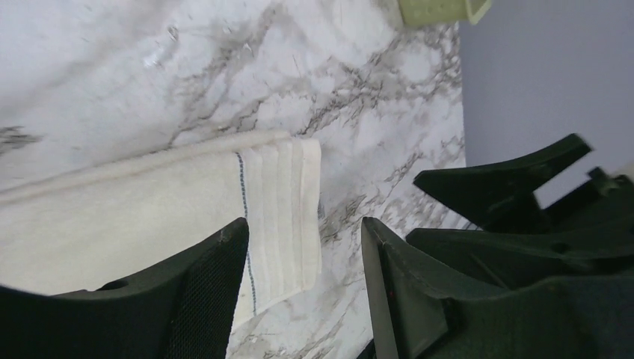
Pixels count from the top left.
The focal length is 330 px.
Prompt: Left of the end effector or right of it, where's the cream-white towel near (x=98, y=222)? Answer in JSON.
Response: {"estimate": "left"}

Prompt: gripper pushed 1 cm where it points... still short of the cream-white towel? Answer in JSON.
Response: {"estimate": true}

